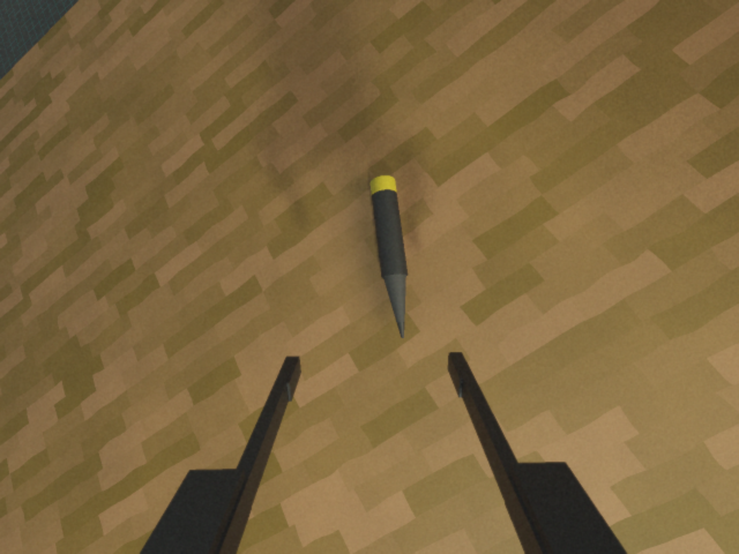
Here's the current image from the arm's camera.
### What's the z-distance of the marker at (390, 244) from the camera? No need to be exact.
21 centimeters

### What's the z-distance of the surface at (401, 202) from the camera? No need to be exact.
23 centimeters

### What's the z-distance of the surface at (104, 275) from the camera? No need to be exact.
30 centimeters

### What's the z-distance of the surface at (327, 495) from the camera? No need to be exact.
21 centimeters

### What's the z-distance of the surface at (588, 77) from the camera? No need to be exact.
21 centimeters

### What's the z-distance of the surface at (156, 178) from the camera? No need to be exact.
30 centimeters

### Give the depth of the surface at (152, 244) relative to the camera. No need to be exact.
29 centimeters

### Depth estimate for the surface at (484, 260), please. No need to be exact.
21 centimeters

